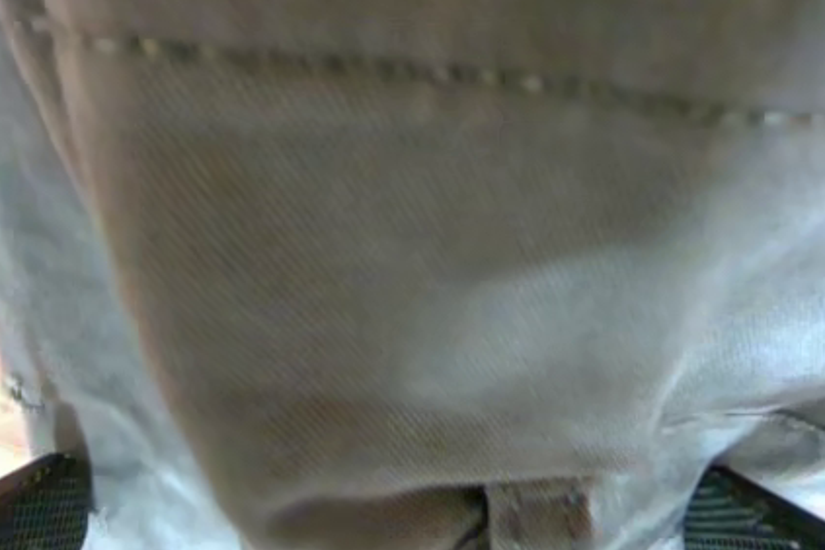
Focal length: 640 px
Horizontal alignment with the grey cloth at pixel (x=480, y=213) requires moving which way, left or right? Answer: right
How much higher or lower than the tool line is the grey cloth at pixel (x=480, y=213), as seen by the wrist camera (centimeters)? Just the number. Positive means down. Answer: -4.4
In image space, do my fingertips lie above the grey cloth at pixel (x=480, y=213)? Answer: no
